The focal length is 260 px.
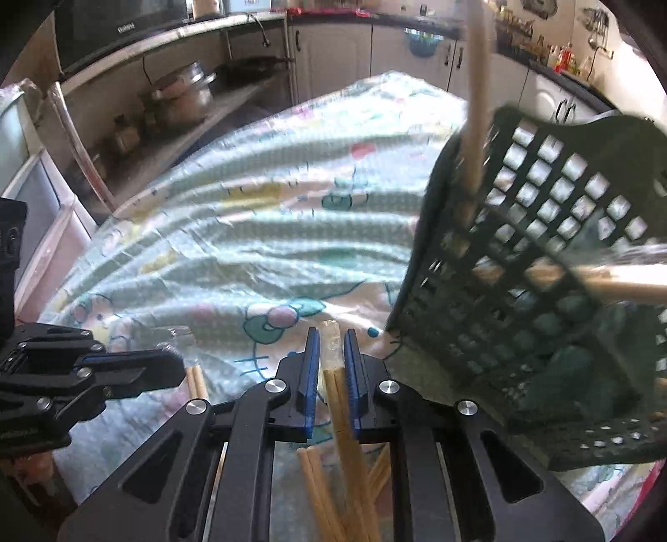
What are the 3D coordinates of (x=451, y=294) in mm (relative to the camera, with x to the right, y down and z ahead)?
(46, 8, 90)

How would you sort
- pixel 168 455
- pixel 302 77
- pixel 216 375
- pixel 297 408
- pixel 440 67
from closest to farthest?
pixel 168 455, pixel 297 408, pixel 216 375, pixel 440 67, pixel 302 77

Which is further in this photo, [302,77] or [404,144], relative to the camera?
[302,77]

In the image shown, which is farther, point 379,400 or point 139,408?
point 139,408

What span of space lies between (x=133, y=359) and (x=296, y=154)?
0.23 metres

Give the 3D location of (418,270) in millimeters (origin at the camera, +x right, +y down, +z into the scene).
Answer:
(34, -1, 97)

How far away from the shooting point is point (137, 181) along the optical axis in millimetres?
493

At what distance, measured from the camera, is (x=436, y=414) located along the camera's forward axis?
67mm

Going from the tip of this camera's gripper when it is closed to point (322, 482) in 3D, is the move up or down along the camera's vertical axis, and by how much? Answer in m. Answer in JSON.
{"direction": "down", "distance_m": 0.063}

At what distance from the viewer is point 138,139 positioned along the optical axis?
0.58m

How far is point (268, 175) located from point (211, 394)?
0.19 m

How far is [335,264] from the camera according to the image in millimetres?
171

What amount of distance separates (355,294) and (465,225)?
9.7 centimetres

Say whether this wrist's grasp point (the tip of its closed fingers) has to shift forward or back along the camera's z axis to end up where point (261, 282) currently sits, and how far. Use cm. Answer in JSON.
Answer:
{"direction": "forward", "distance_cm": 3.4}

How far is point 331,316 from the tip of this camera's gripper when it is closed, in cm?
2.0

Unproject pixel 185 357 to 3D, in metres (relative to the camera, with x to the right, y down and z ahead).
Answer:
(-0.070, 0.040, 0.103)

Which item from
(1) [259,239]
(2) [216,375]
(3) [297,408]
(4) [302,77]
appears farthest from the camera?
(4) [302,77]

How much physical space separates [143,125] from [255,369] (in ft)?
3.03

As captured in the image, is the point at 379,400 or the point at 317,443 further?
the point at 317,443

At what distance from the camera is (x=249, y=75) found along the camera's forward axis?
0.89 meters

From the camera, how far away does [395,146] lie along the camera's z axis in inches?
9.84

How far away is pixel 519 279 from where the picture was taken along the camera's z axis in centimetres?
6.0

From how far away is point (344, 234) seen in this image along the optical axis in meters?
0.18

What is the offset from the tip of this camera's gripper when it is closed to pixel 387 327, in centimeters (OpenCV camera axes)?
(3.1, -0.6, 1.3)

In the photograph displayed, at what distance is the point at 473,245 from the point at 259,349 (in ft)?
0.40

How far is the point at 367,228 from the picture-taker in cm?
18.5

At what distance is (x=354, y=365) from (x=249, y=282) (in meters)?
0.10
